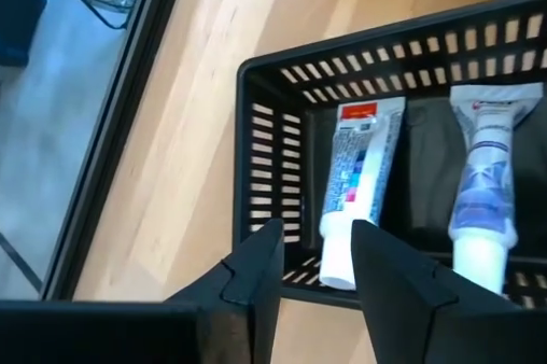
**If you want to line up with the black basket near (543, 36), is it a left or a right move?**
Should be right.

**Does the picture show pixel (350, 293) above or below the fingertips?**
In the picture, pixel (350, 293) is below the fingertips.

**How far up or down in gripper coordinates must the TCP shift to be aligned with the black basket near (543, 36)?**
The gripper should go 2.3 inches up.

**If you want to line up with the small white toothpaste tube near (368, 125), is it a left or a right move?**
Should be right.

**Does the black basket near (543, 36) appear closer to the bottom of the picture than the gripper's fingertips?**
No.

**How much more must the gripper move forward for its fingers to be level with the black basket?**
That'd be 1.7 inches.

